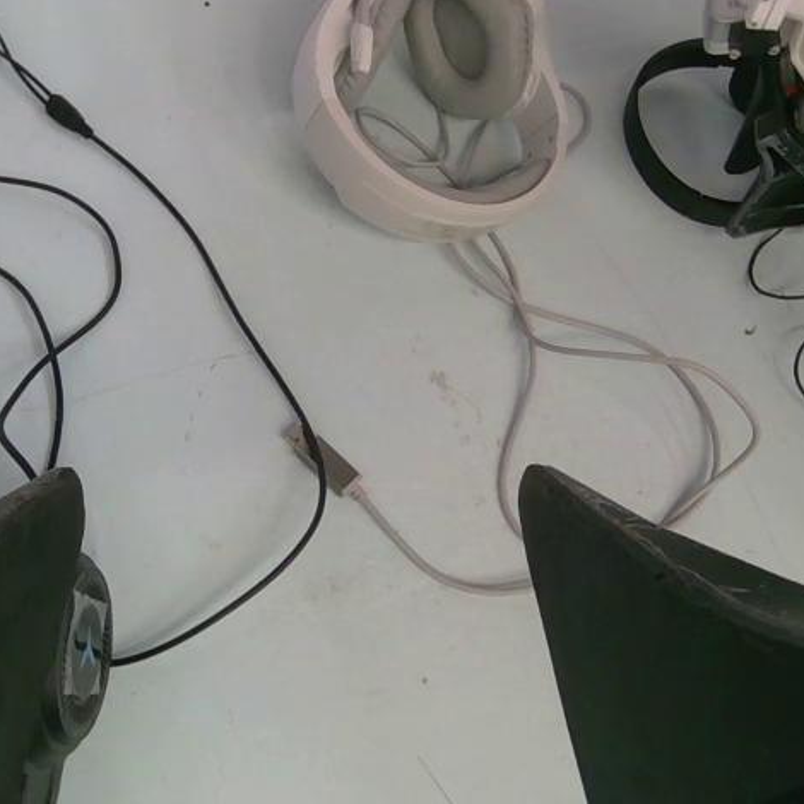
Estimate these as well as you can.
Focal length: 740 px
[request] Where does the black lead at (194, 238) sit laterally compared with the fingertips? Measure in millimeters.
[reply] Should be 71 mm to the left.
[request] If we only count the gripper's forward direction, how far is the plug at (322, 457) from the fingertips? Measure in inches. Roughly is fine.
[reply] Roughly 6 in ahead of the tips.
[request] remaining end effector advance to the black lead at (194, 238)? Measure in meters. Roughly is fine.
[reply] 0.29 m.
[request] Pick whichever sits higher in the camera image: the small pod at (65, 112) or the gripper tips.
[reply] In the camera image, the small pod at (65, 112) appears higher than the gripper tips.
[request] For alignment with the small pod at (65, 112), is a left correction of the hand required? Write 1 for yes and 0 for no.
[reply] 1
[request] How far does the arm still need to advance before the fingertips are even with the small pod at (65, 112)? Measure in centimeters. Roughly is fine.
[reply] Still 36 cm.
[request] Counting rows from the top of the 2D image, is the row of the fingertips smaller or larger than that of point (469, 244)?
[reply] The row number is larger for the fingertips.
